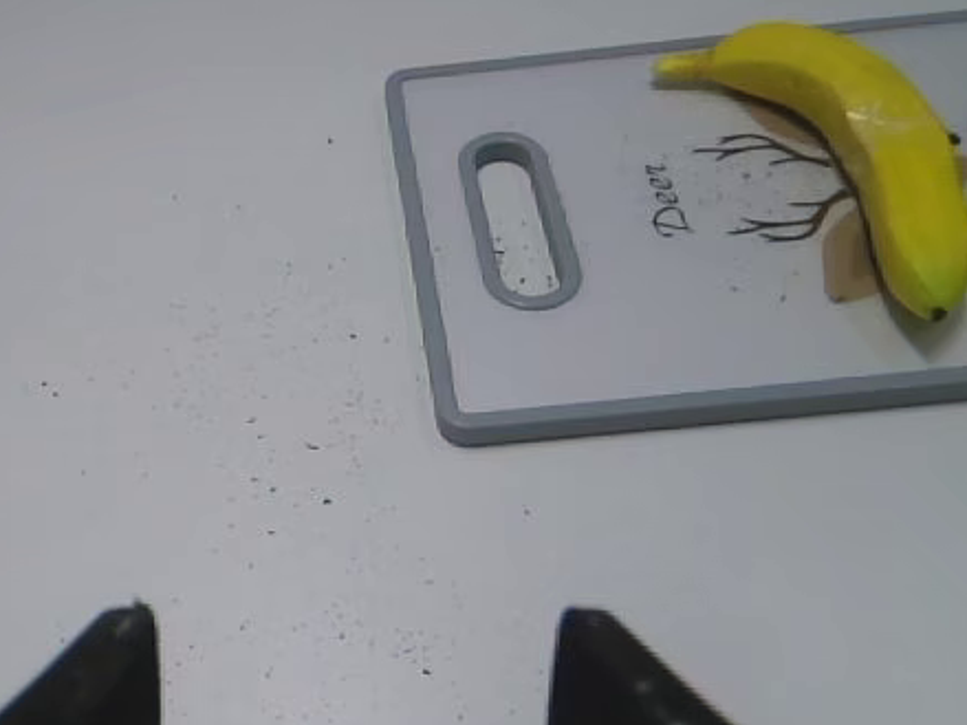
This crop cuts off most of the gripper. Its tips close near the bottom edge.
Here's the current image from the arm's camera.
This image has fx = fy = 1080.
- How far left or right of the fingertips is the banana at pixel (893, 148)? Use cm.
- Right 22 centimeters
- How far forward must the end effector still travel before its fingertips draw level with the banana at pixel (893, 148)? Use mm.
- 341 millimeters
